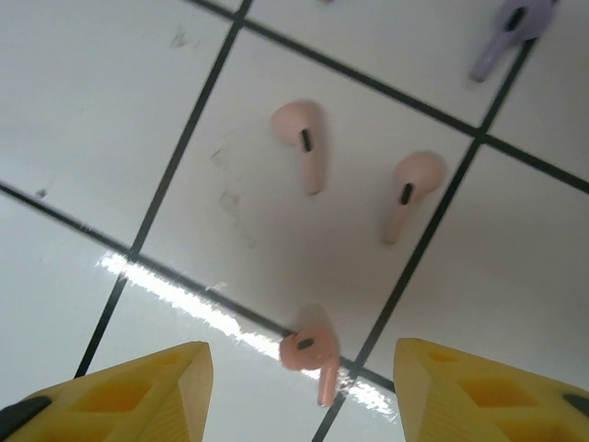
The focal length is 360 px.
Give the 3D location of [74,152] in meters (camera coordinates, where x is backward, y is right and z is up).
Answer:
(-0.144, -0.088, 0.029)

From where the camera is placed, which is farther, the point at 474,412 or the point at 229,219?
the point at 229,219

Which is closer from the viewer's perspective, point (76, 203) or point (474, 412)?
point (474, 412)

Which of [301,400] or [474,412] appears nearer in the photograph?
[474,412]

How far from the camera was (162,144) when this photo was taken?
141 millimetres

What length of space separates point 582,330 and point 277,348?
11.6cm

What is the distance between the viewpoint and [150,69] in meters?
0.139

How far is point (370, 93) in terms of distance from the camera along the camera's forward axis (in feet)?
0.440

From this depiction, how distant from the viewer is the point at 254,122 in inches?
5.44

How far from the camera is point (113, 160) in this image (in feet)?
0.470

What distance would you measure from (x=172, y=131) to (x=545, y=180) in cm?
14.1

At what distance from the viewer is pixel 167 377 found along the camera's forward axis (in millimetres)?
71

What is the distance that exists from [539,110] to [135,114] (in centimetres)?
15.1

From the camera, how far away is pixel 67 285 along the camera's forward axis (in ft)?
0.489

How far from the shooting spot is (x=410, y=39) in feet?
0.432

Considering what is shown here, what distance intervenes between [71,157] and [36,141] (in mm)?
16

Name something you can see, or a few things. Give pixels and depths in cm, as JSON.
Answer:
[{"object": "coral-pink earbud", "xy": [311, 352], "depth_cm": 13.0}, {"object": "lilac earbud", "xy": [511, 32], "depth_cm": 11.9}]

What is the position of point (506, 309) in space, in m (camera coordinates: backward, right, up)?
(-0.137, 0.080, -0.032)
